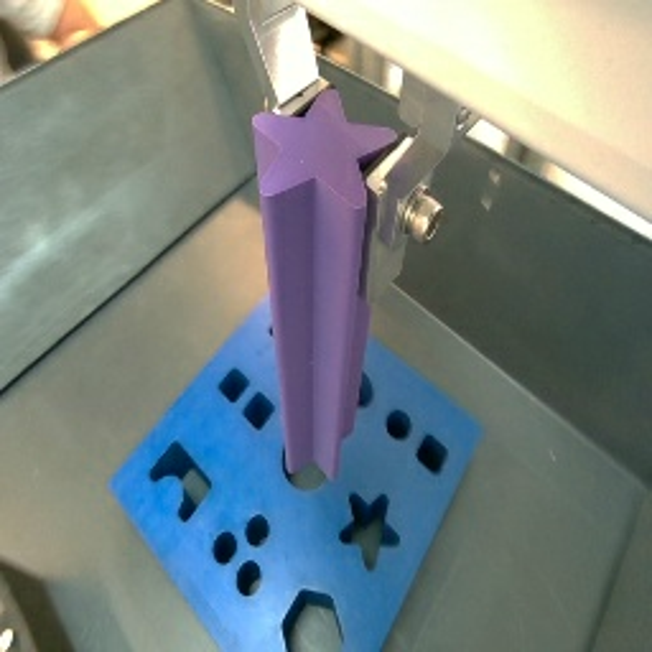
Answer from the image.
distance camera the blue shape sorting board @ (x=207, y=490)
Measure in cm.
37.1

